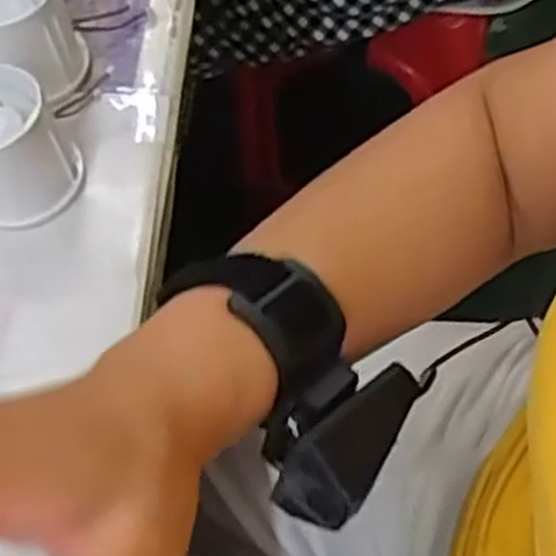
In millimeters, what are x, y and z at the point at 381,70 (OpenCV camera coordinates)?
(113, -222, 956)

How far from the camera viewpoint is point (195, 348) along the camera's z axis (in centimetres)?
27.3

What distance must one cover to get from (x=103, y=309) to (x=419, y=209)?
5.92 inches

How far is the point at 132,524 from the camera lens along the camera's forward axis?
8.36 inches

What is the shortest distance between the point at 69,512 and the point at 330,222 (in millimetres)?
169

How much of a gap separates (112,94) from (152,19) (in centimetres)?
5.5

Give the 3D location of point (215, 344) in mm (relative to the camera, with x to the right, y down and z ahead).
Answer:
(-20, 22, 277)

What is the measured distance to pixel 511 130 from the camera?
0.344 meters

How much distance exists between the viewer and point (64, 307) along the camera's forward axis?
1.312 ft

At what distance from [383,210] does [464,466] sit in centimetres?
19.5

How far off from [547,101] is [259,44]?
0.526m

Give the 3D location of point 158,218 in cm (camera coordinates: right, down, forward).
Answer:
(-5.6, -2.7, 42.5)

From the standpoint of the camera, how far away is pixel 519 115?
34.4 cm

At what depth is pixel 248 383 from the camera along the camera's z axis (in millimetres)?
278

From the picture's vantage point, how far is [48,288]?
40.3 centimetres

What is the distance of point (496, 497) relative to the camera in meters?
0.397

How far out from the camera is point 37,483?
0.693 feet
